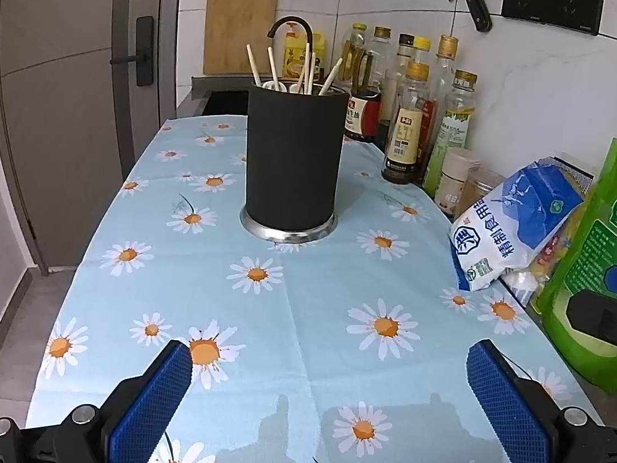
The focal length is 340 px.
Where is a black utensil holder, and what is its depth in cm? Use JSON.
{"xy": [291, 160], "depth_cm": 33.9}
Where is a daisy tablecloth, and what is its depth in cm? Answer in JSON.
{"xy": [307, 322], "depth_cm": 29.2}
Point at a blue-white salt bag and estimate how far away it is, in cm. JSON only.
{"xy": [513, 224], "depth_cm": 35.2}
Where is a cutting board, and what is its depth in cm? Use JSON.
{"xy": [240, 26], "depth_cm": 103.0}
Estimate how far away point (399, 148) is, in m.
0.526
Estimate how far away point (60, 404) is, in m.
0.177
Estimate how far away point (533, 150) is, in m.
0.382
